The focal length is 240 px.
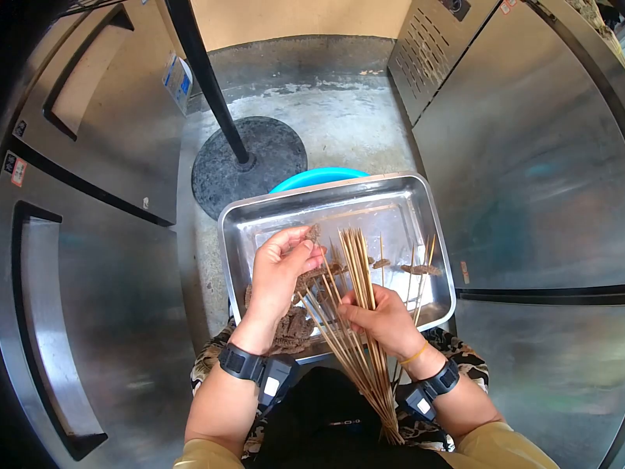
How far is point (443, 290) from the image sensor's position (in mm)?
394

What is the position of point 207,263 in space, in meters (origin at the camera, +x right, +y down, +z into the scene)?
(-0.362, 0.095, 0.766)

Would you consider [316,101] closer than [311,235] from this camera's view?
No

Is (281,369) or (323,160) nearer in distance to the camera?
(281,369)

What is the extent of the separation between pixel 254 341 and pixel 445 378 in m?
0.242

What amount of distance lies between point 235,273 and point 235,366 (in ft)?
0.595

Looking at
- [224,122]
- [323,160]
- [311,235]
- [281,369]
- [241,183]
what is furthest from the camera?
[323,160]

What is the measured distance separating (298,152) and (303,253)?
0.588 meters

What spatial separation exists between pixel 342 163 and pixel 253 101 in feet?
1.553

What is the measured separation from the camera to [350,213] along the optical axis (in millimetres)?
449

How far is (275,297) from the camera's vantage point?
0.876 ft

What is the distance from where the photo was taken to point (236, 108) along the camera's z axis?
2.786 ft

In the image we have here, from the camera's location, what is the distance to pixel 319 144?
0.850 m

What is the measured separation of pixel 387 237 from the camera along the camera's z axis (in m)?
0.443

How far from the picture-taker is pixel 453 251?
617mm

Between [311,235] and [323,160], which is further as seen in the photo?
[323,160]

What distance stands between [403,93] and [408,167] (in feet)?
0.966

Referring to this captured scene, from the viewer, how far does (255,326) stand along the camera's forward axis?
0.256 meters

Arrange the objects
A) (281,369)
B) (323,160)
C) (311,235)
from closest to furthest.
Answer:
(281,369) < (311,235) < (323,160)

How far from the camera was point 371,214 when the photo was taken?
1.475ft

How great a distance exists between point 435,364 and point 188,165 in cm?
95.1

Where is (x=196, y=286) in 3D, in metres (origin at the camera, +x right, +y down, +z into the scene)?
(-0.404, 0.173, 0.747)

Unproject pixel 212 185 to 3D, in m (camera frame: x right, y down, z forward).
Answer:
(-0.344, -0.166, 0.757)
